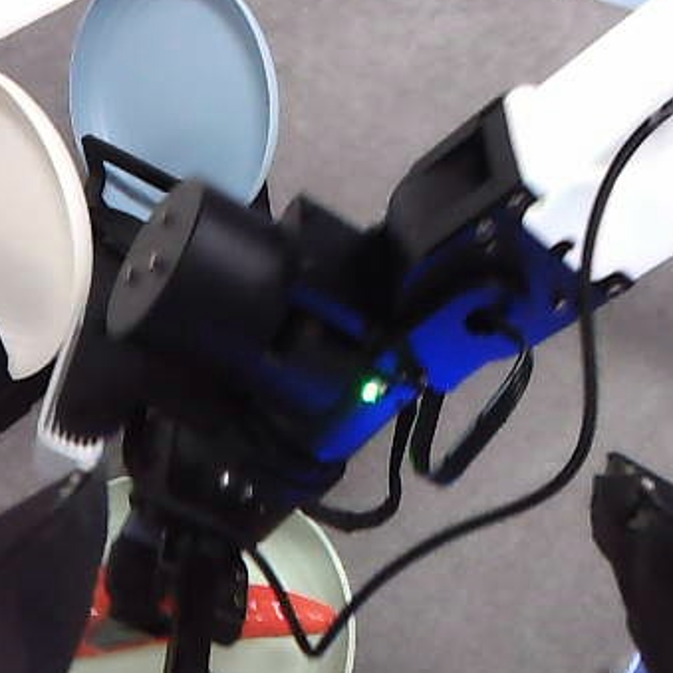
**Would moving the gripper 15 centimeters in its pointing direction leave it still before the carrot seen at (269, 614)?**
yes

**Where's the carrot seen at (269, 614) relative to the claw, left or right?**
Pretty sure it's left.

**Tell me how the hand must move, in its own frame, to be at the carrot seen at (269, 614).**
It's 4.3 centimeters left, 23.7 centimeters down and 26.1 centimeters forward.

